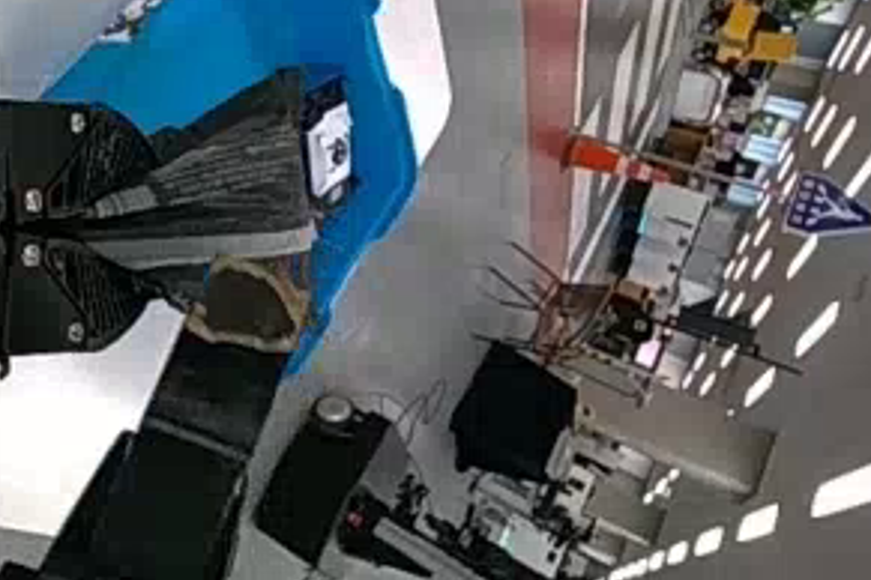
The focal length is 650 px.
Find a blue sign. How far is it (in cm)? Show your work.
Pixel: (824, 213)
Endpoints: (832, 183), (832, 234)
Span in pixels = 234 - 183 = 51 px
Physical span ≈ 32.2 cm
Distance = focal length × physical span / span in pixels = 650 × 32.2 / 51 = 410.4 cm
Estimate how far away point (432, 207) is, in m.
3.129
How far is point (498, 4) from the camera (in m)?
2.940
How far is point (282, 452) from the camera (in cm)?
241.1
